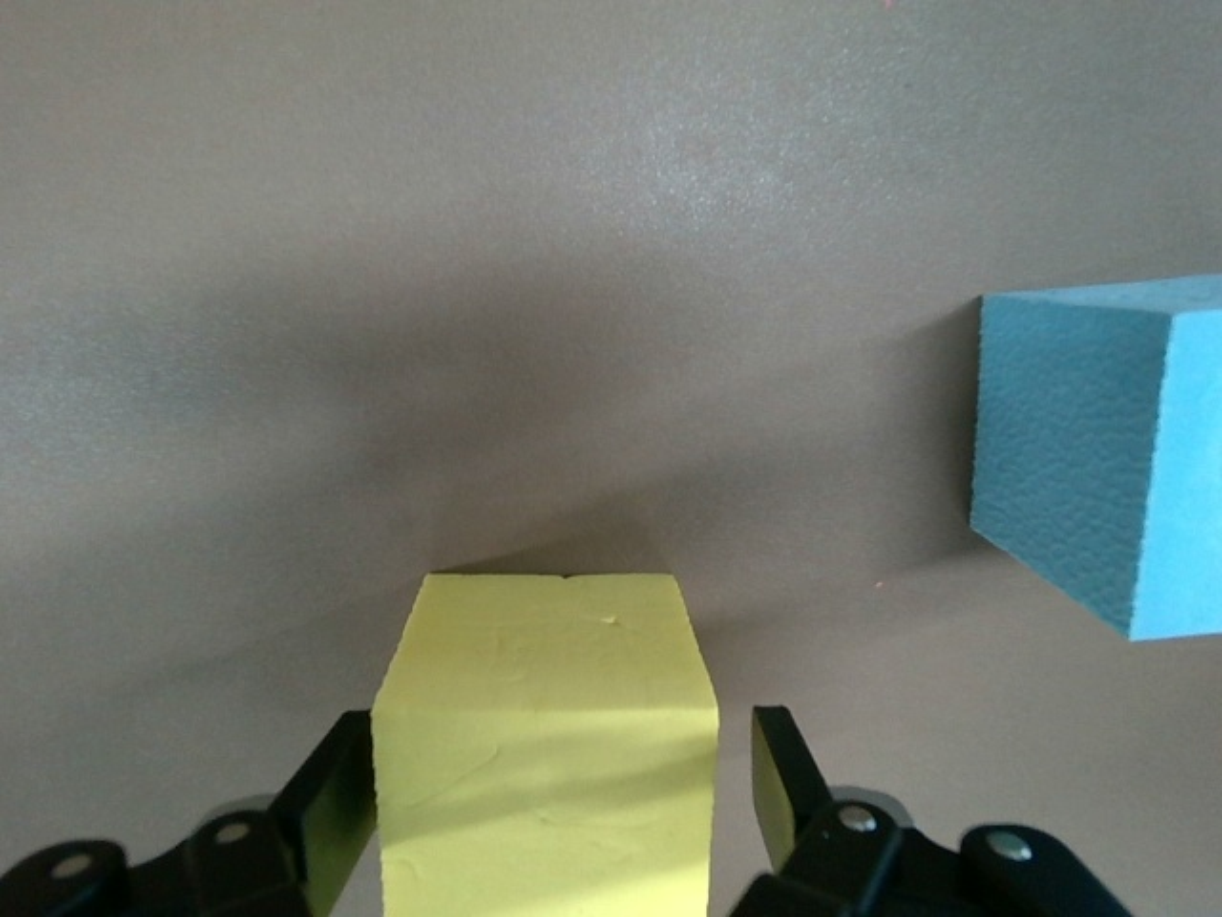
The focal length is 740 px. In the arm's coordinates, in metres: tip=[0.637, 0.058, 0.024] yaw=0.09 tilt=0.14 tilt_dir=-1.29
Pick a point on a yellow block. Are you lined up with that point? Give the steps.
Yellow block: pixel (545, 707)
Spot straight below the gripper: (567, 730)
Error right in the image ≈ -0.003 m
Error up in the image ≈ 0.026 m
Image right, in the arm's axes = (cos(yaw), sin(yaw)) = (cos(0.09), sin(0.09)) = (0.996, 0.090)
Image up, in the arm's axes = (-sin(yaw), cos(yaw)) = (-0.090, 0.996)
Move = error right × image right + error up × image up = -0.003 × (0.996, 0.090) + 0.026 × (-0.090, 0.996) = (-0.005, 0.026) m
New position = tip + move = (0.637, 0.058) + (-0.005, 0.026) = (0.632, 0.084) m
Length of the move = √((-0.005)² + 0.026²) = 0.026 m
Lined up (within 0.02 m)? 0.026 ≥ 0.02, so no
